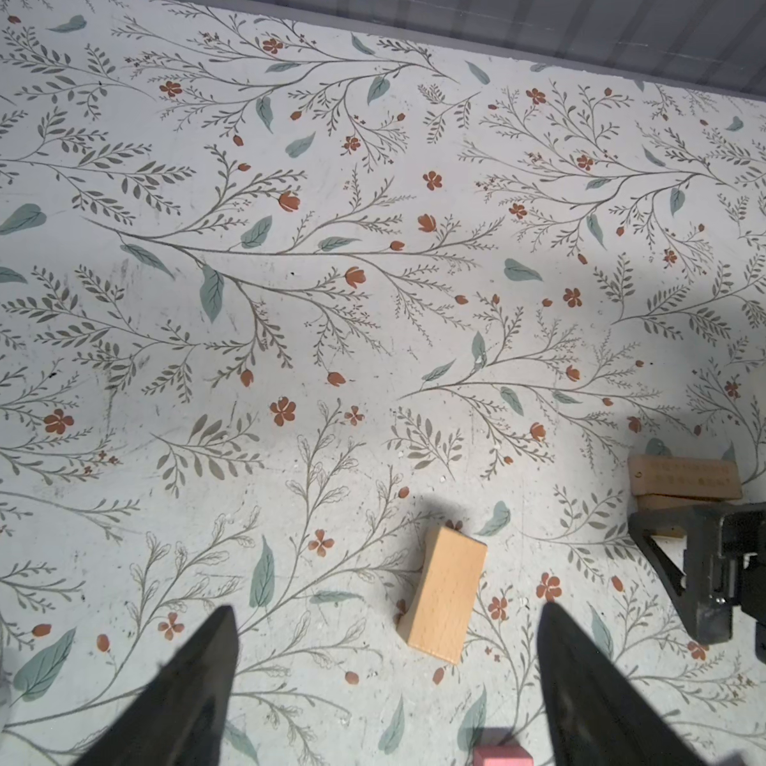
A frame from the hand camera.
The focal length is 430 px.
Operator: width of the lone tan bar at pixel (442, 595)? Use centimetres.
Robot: 3.3 centimetres, roughly.
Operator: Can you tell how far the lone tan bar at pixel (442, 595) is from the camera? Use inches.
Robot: I'd estimate 9.2 inches.
